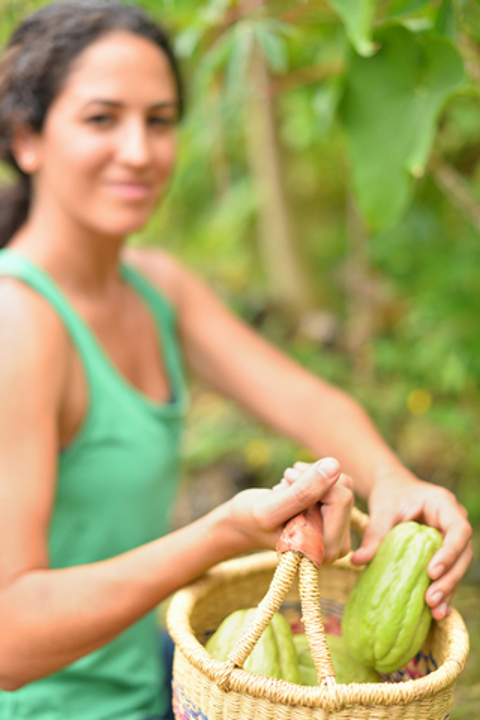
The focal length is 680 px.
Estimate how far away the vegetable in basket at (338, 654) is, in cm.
81.1
